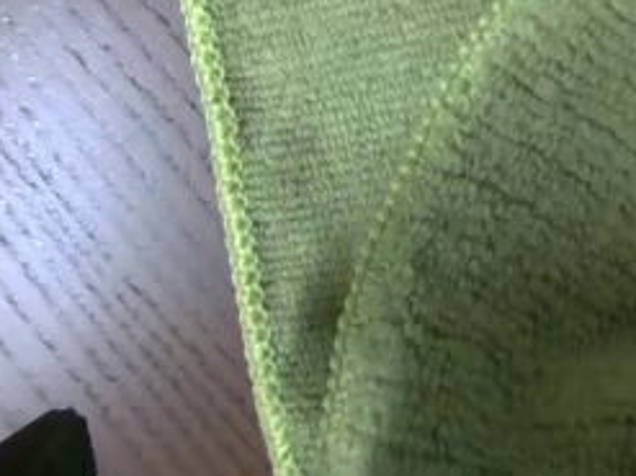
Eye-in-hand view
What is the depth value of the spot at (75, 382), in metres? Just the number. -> 0.146
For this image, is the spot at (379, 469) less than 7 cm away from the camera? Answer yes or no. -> no
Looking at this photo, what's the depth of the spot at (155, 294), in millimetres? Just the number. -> 139
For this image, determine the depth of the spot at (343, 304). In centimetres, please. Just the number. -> 12.9
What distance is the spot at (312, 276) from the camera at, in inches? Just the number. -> 5.2
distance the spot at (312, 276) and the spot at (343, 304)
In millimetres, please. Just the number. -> 7
